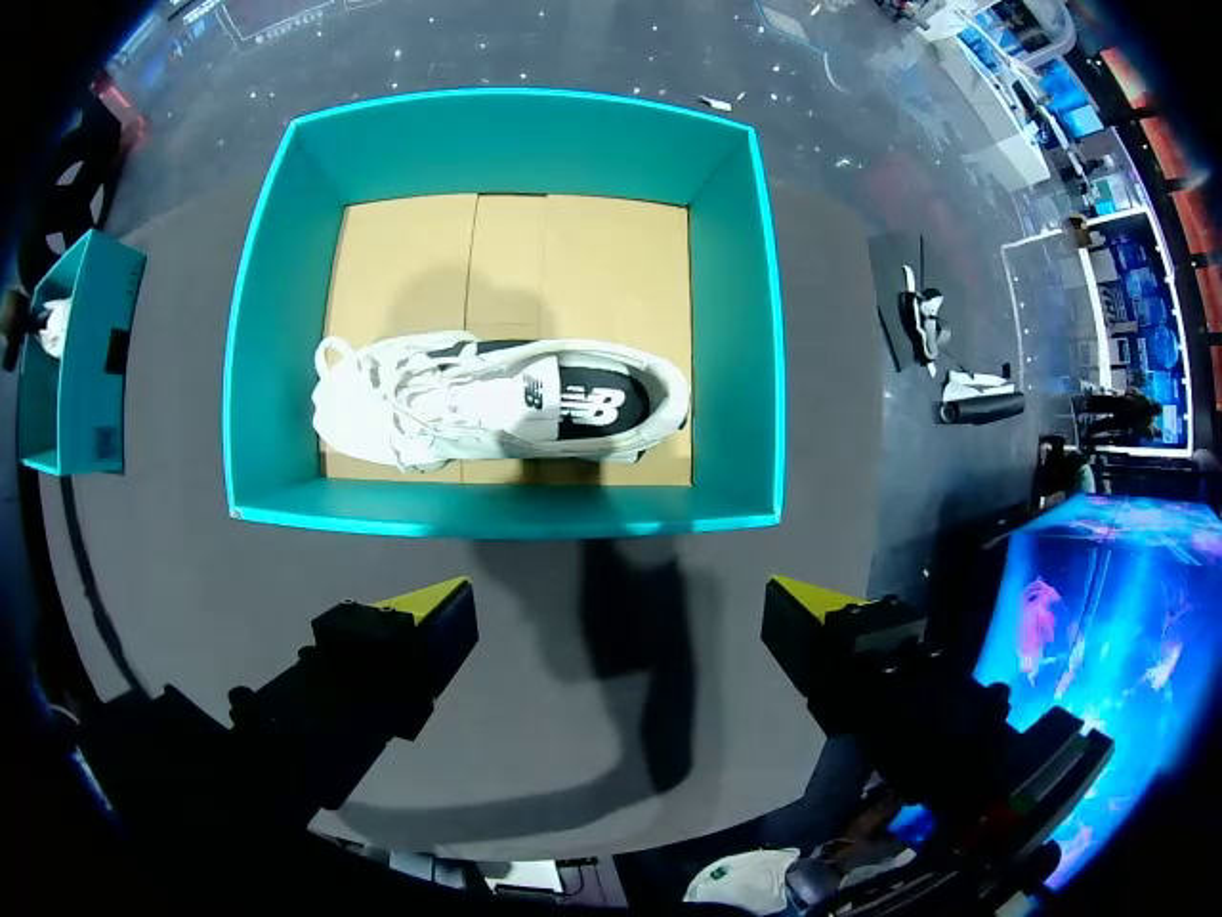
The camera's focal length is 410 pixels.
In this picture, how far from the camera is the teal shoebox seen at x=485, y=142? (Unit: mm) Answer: About 247 mm
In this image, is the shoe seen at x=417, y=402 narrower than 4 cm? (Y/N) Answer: N
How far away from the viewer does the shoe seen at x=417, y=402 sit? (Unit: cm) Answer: About 24.6 cm
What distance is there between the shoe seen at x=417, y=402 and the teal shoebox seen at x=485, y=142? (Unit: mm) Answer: About 215 mm
